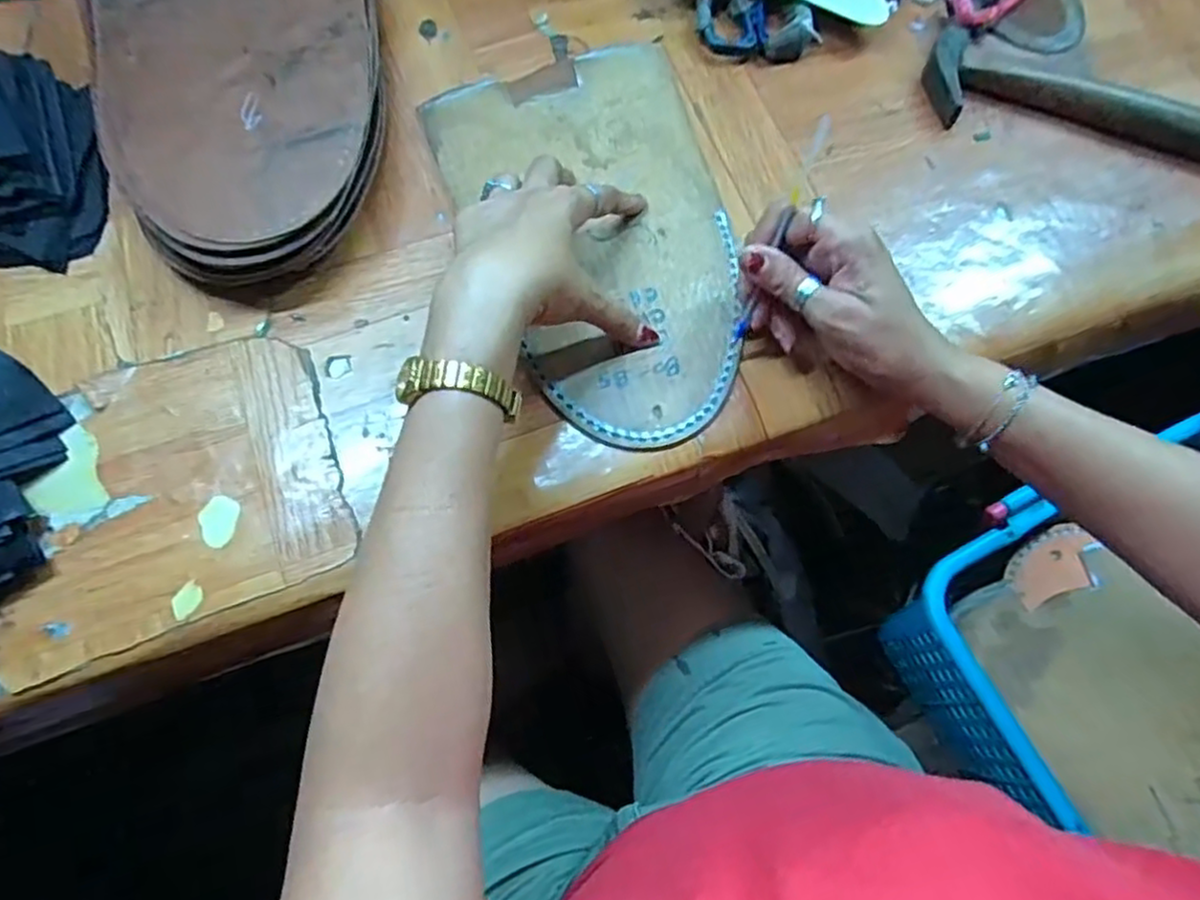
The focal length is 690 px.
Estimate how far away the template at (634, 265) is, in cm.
44.4
